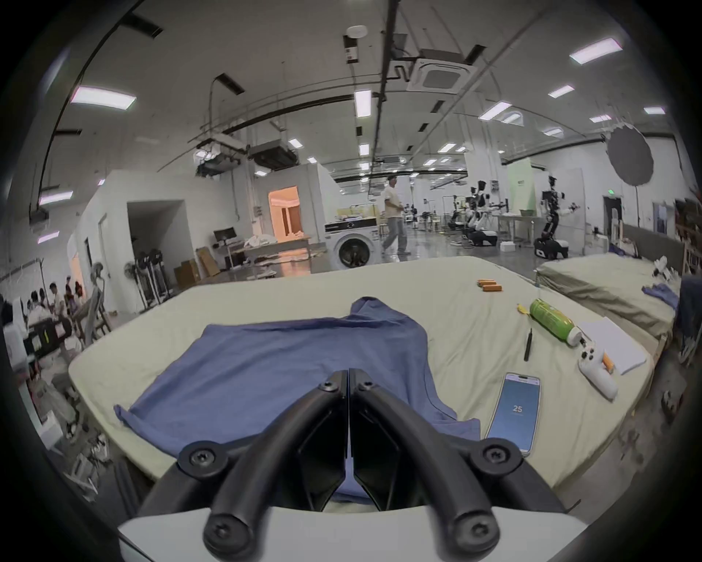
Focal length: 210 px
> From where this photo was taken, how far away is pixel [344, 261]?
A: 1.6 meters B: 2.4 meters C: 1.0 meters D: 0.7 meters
B
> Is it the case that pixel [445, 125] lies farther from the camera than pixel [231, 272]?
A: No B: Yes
B
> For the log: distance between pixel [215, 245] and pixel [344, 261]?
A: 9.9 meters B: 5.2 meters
B
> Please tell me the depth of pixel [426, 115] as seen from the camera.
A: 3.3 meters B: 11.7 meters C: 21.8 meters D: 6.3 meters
D
